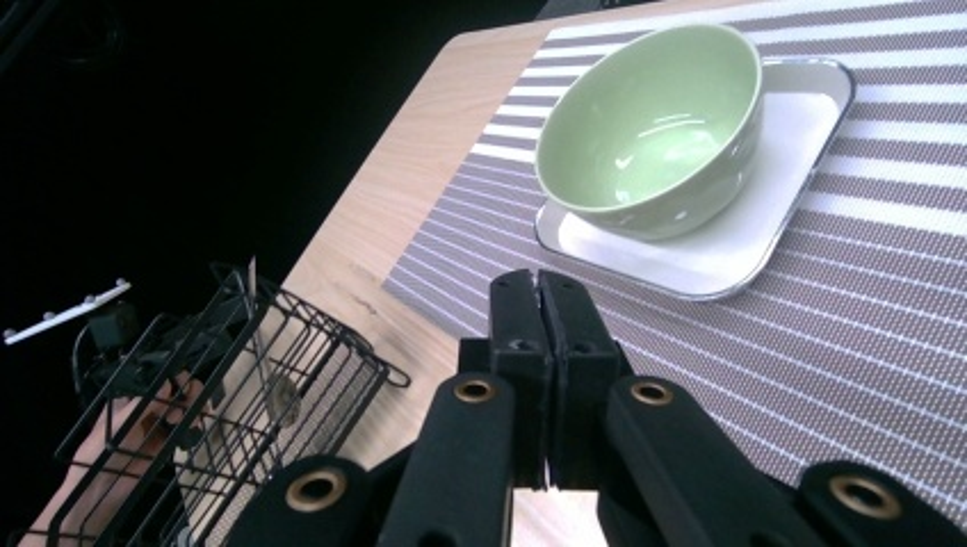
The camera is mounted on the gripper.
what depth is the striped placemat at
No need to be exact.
I'd say 21 cm.
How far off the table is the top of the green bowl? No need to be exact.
It reaches 7 cm.
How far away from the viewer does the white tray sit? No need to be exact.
27 cm.
